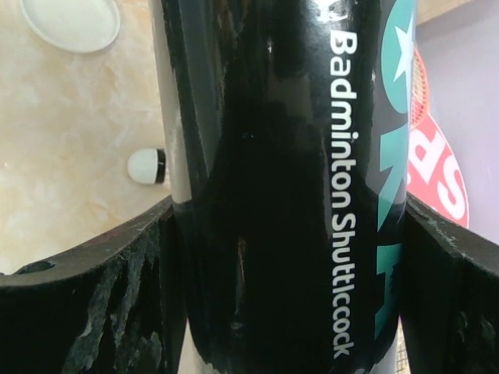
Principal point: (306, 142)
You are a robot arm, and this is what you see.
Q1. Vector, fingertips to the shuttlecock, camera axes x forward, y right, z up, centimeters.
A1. 13.4, -11.3, 0.3

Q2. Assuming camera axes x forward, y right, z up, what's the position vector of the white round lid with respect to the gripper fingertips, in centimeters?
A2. 14.3, -17.2, 12.0

